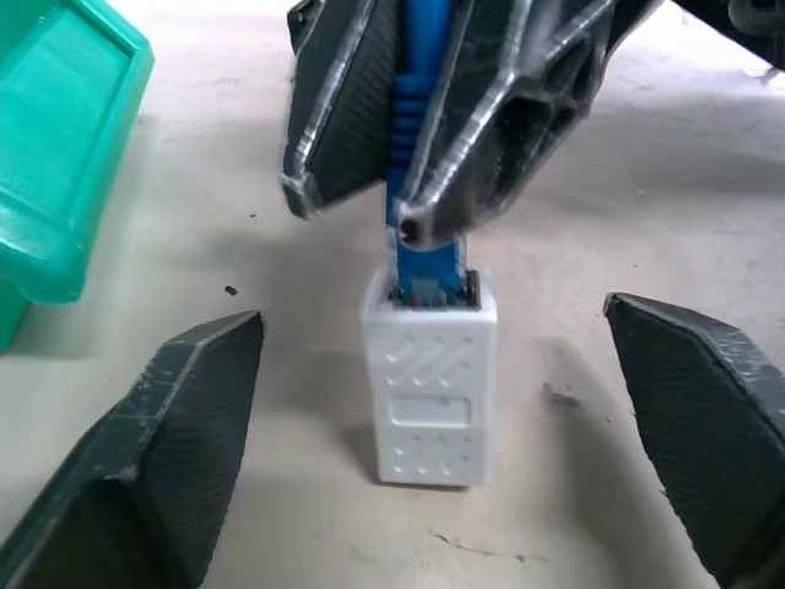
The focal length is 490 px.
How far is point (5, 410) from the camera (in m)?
0.103
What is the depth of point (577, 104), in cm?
7.4
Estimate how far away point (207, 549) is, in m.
0.070
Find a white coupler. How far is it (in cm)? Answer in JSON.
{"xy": [432, 374], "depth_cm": 8.0}
